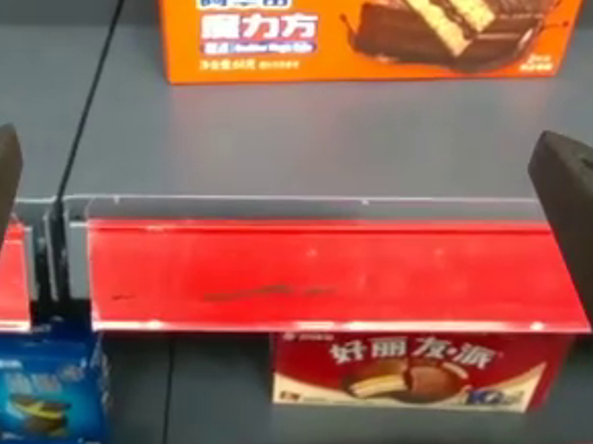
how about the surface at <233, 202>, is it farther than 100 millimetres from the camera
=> Yes.
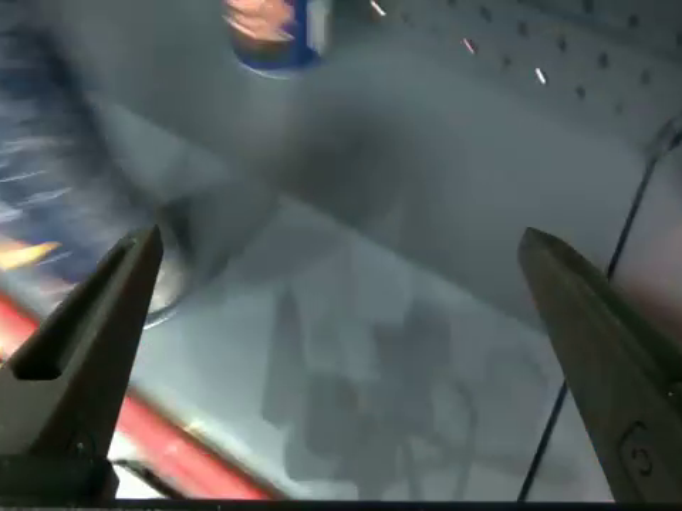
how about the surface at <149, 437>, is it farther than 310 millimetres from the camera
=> No.
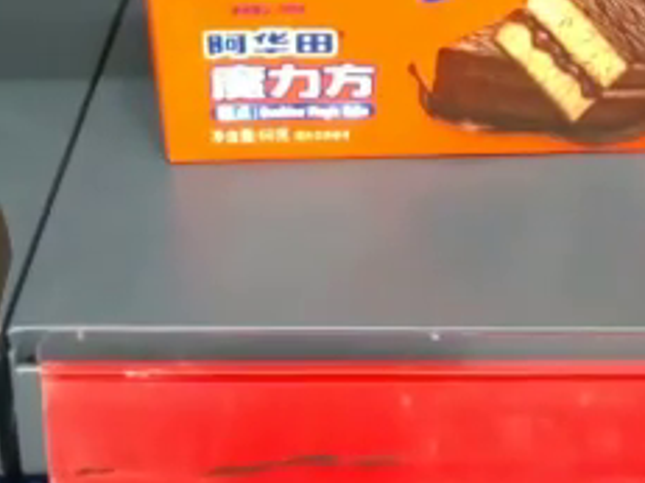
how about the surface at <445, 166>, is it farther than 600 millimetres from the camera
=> No.
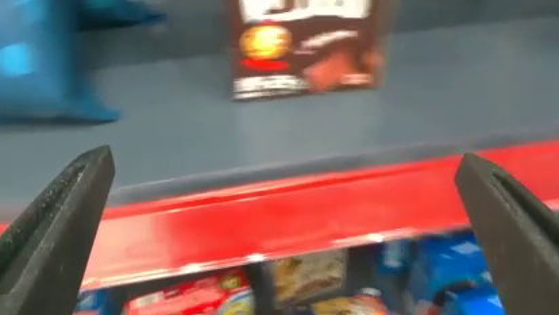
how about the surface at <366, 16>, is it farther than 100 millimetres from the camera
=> Yes.
